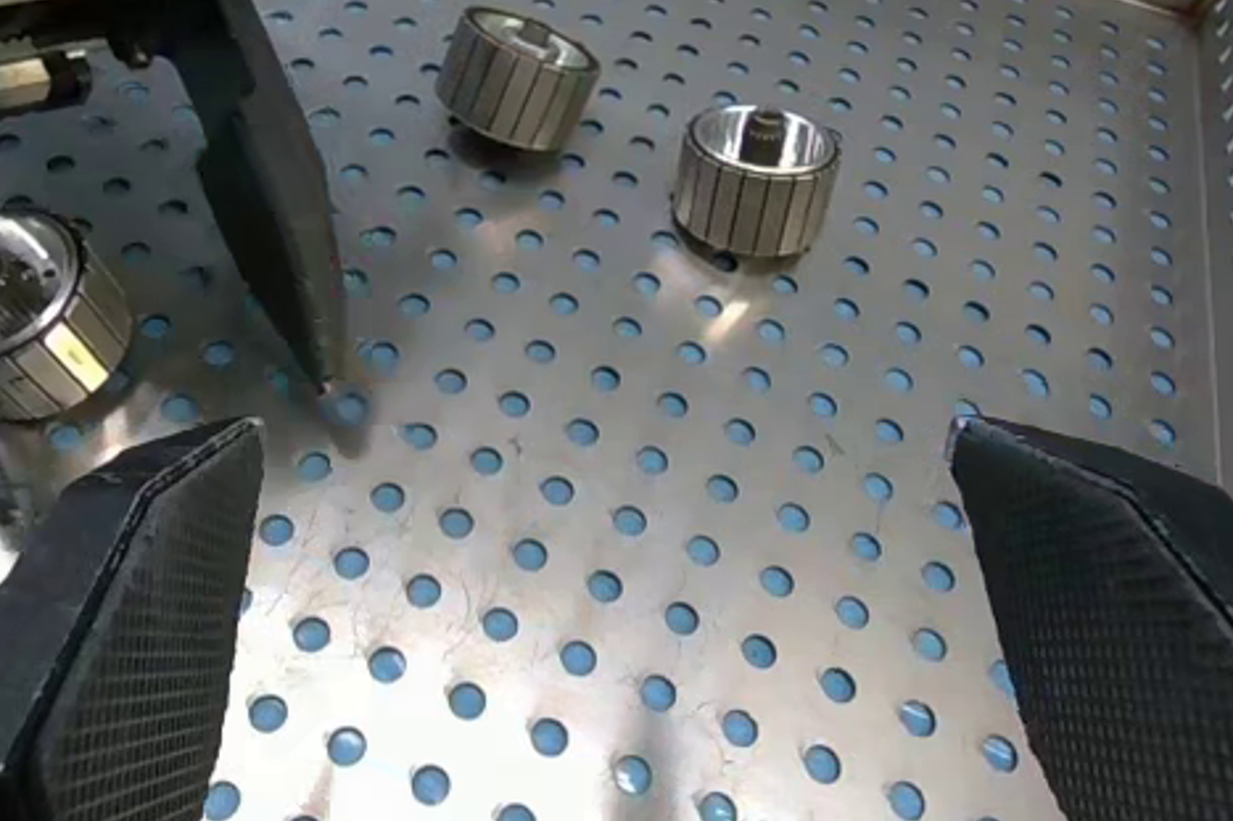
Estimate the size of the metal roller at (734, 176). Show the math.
Physical size: about 3.5 cm
Opposite edges: (678, 165), (831, 196)
Size in pixels = sqrt((831 - 678)^2 + (196 - 165)^2) = 156 px
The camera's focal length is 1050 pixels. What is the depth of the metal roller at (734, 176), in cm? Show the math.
Depth = focal length * physical size / size in pixels = 1050 * 3.5 / 156 = 23.6 cm
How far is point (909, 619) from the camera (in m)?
0.195
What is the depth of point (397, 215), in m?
0.242
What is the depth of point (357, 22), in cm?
28.3
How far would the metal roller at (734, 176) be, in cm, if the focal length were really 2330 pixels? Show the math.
Depth = focal length * physical size / size in pixels = 2330 * 3.5 / 156 = 52.3 cm
